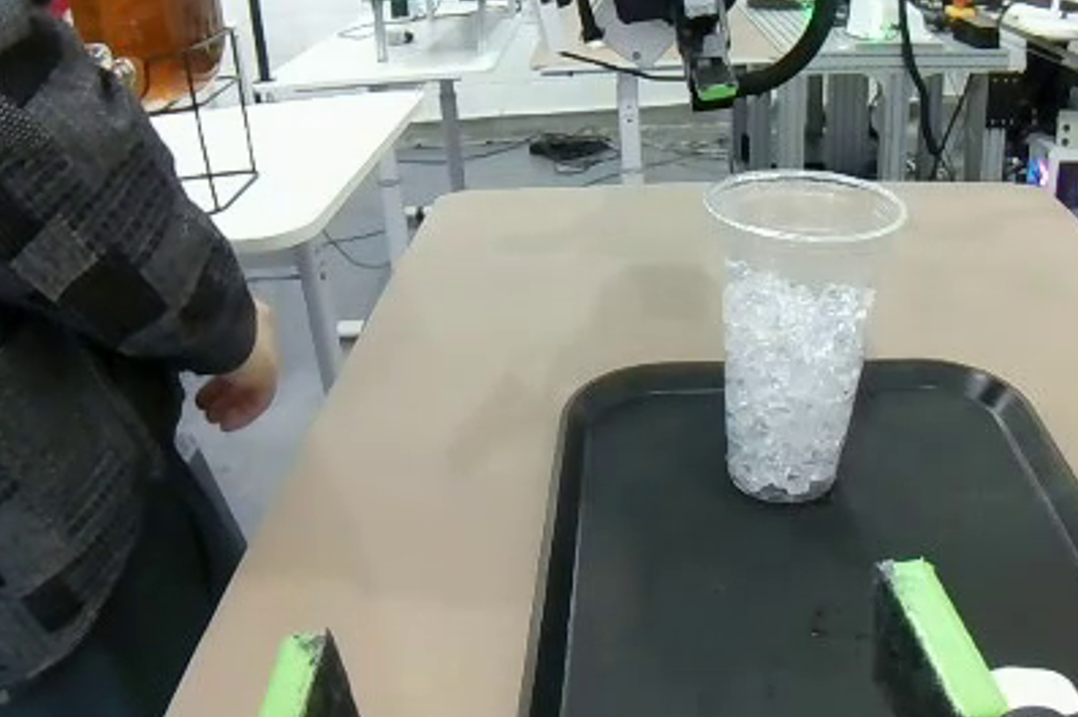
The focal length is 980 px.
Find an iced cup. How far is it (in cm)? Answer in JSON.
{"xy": [796, 335], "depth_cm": 42.3}
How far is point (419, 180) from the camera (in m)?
3.43
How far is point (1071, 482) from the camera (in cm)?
44.6
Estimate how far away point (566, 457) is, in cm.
49.6
